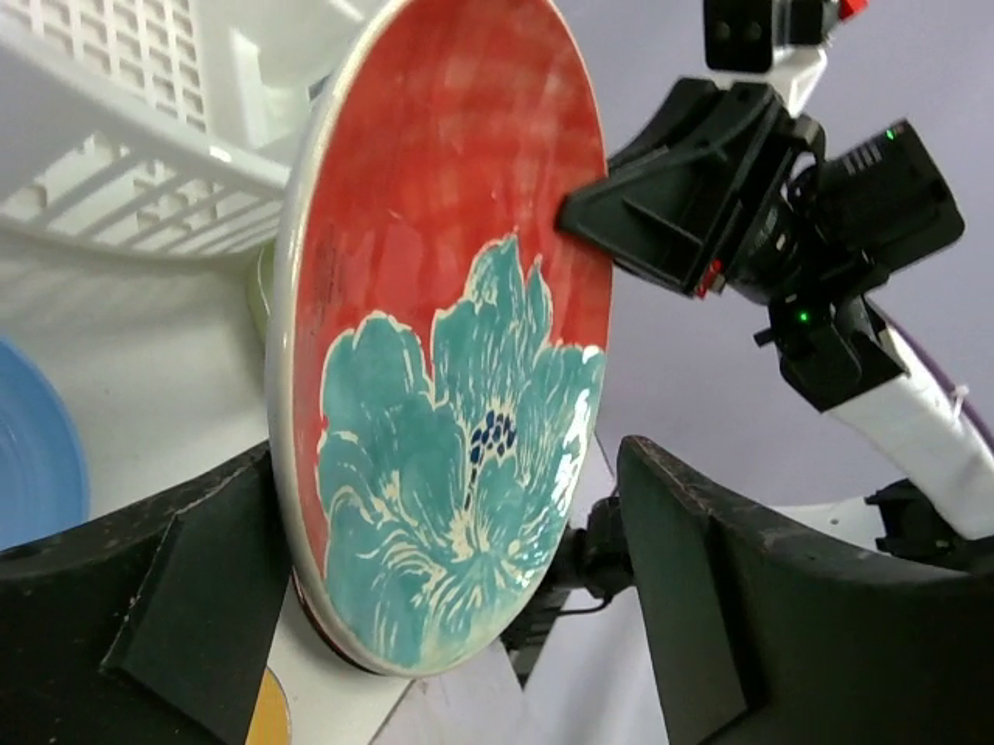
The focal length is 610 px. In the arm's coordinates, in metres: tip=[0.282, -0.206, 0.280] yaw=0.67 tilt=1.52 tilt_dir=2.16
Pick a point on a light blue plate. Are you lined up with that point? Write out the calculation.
Light blue plate: pixel (42, 464)
Where the gripper would land, going straight down: (383, 471)
Offset right in the image: about -0.007 m
Offset up in the image: about 0.058 m
Image right, in the arm's axes = (cos(yaw), sin(yaw)) = (cos(0.67), sin(0.67)) = (0.784, 0.621)
Image up, in the arm's axes = (-sin(yaw), cos(yaw)) = (-0.621, 0.784)
Move = offset right * image right + offset up * image up = -0.007 * (0.784, 0.621) + 0.058 * (-0.621, 0.784) = (-0.042, 0.041) m
Target = tip + move = (0.282, -0.206) + (-0.042, 0.041) = (0.240, -0.165) m
Length of the move = sqrt((-0.042)^2 + 0.041^2) = 0.059 m
Lined up (within 0.02 m)? 0.059 >= 0.02, so no
